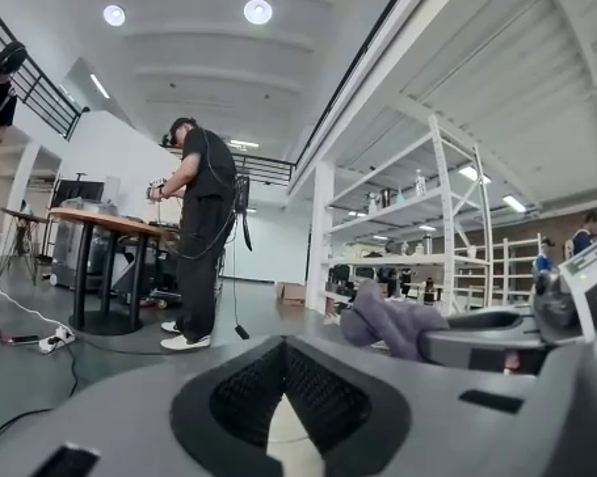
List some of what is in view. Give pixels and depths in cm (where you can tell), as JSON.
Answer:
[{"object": "cloth", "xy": [391, 323], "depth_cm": 17.2}, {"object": "cream bin", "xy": [299, 451]}]

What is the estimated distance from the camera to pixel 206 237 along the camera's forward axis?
1066 mm

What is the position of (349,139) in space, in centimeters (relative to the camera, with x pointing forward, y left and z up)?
(244.3, -68.9, 130.5)

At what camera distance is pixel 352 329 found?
18.6 centimetres

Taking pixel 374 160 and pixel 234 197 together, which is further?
pixel 374 160

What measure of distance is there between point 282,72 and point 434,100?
4198mm

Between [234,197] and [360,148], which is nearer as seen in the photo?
[234,197]

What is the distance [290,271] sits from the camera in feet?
18.774

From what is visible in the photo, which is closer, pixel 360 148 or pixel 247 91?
pixel 360 148

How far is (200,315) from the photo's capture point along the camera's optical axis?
105.0 cm

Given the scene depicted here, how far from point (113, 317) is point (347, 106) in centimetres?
325.0

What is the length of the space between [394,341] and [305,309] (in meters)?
2.710

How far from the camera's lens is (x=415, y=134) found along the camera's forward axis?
2.428m

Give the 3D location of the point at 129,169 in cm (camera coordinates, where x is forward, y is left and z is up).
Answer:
(292.6, 321.6, 134.1)

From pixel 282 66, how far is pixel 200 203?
17.050 feet

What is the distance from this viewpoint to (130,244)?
1588mm

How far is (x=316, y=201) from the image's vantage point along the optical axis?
2.995 m

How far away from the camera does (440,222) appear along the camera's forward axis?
1.721m
